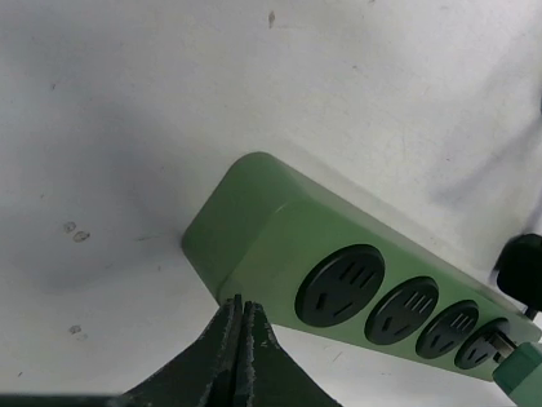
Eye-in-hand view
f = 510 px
how far r the fingers from the green plug block at (532,376)
(Unit: cm)
16.6
